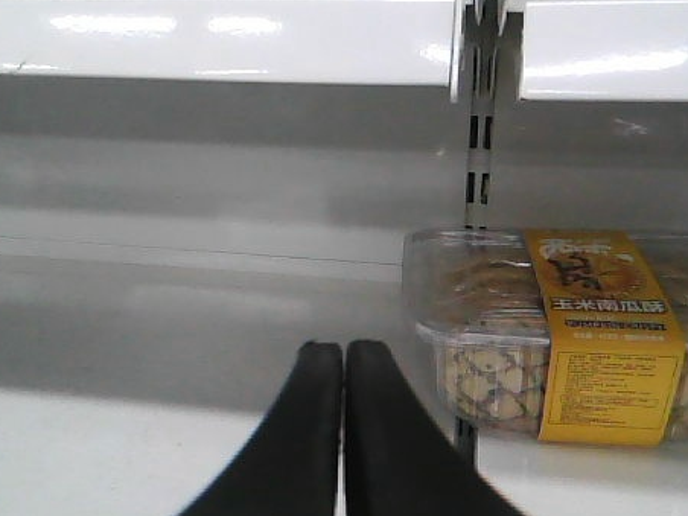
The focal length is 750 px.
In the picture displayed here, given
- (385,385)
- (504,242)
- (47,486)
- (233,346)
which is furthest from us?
(233,346)

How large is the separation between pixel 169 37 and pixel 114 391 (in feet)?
1.18

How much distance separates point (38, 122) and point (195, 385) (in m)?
0.32

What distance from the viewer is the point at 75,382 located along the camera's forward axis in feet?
1.86

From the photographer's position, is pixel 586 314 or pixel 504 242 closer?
pixel 586 314

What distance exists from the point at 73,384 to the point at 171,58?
37.3 centimetres

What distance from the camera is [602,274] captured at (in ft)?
1.62

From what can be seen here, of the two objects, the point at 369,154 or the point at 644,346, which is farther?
the point at 369,154

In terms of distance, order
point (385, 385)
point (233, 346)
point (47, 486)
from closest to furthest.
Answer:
point (385, 385) → point (47, 486) → point (233, 346)

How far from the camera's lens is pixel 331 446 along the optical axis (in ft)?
0.29

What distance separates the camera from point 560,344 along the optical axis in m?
0.44

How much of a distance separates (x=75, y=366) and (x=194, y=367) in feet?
0.30

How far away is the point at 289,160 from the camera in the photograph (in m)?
0.66

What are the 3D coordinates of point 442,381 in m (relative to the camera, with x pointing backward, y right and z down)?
(-0.491, 0.063, 0.079)

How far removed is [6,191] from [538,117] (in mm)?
511

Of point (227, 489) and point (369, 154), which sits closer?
point (227, 489)

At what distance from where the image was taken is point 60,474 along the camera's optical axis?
0.48 meters

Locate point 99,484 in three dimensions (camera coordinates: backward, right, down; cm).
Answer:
(-47.1, -14.9, 13.8)

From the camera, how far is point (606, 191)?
615mm

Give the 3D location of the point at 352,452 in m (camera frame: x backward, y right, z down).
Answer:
(-0.100, 0.001, 0.025)

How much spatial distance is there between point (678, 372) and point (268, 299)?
349 mm

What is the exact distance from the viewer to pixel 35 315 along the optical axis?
65.8 centimetres

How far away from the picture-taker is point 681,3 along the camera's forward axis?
0.684 feet
